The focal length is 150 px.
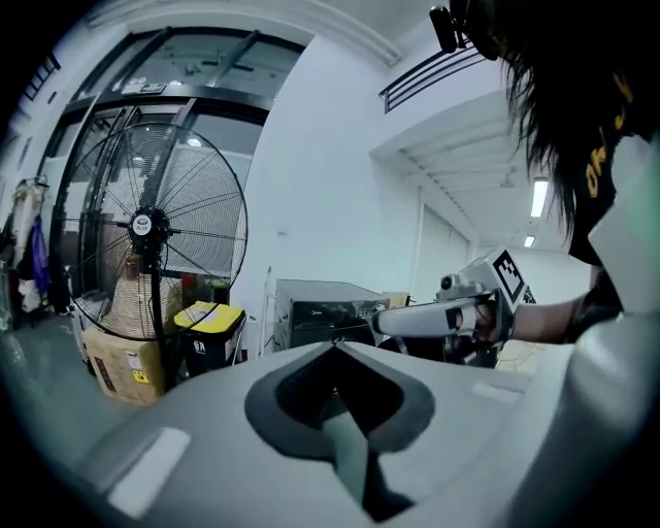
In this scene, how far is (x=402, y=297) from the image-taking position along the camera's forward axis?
2.04m

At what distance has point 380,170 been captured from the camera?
5.539 ft

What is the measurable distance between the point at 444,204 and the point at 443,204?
1.60 inches

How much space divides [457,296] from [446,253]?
3795mm

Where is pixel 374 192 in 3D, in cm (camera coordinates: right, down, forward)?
(50.4, -86.0, 167.8)

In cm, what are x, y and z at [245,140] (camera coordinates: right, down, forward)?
(-92.2, -135.5, 128.5)

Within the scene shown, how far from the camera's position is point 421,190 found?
6.961 feet

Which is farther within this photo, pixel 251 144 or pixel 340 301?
pixel 251 144

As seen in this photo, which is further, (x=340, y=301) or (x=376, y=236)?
(x=376, y=236)

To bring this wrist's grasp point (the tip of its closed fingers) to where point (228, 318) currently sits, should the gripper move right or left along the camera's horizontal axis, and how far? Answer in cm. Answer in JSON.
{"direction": "left", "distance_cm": 70.7}

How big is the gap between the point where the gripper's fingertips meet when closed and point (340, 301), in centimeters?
60.2

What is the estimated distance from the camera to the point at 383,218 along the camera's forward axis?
1.78m

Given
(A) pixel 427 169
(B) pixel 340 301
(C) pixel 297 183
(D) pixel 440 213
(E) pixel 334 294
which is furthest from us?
(D) pixel 440 213

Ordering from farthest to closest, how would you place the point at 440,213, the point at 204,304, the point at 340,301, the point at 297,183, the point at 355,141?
the point at 440,213, the point at 355,141, the point at 297,183, the point at 204,304, the point at 340,301

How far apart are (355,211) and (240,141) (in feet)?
4.83

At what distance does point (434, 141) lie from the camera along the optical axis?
136.2 cm

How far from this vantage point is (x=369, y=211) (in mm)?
1669

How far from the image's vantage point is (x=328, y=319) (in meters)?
0.68

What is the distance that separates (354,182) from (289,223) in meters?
0.84

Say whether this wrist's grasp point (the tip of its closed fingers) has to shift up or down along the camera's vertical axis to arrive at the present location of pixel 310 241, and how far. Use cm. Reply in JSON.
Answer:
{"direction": "up", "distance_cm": 27.2}

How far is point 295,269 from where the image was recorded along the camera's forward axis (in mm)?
1338

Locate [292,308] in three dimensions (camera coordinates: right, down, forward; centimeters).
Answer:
(-15.9, 17.5, 61.3)

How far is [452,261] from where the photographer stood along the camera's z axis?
129.21 inches

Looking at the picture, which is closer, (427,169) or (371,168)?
(371,168)

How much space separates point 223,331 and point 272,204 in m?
1.00

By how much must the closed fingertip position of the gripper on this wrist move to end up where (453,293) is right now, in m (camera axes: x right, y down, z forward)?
(0.143, -0.019, 0.054)

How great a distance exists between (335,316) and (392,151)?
1861 mm
